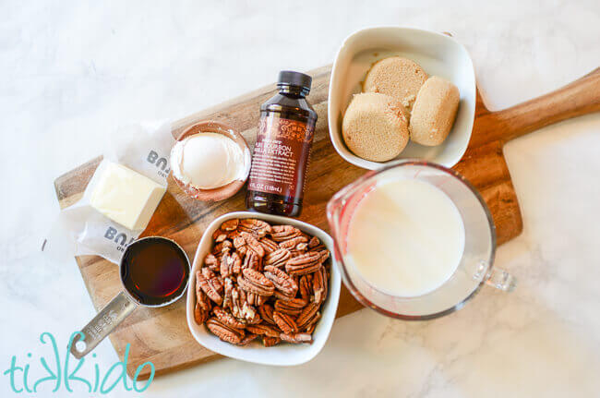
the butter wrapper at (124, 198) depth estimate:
22.4 inches
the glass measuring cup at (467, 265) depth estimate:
20.4 inches
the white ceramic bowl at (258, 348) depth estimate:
21.5 inches
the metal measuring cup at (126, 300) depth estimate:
22.9 inches
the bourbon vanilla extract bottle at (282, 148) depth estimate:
21.2 inches
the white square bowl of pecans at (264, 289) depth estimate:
20.6 inches
